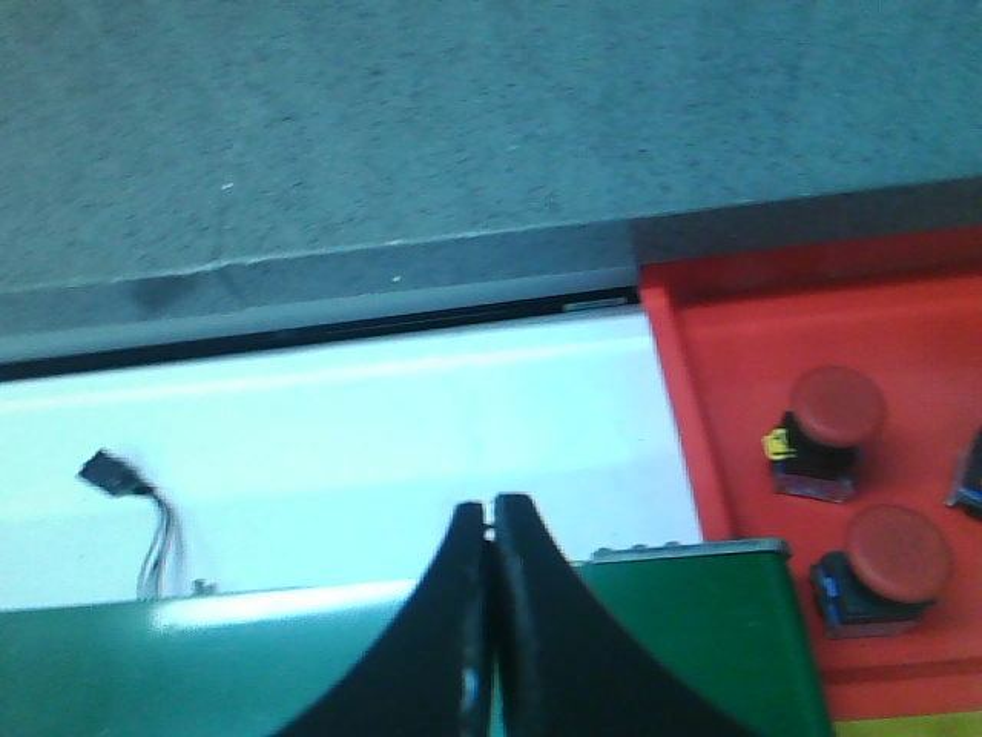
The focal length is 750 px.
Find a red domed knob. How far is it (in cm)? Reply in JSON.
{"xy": [837, 403], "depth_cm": 32.7}
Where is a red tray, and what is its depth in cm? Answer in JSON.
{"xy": [887, 307], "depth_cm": 43.7}
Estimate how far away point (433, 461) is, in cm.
42.6
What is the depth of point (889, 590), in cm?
28.5
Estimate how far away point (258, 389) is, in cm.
46.7
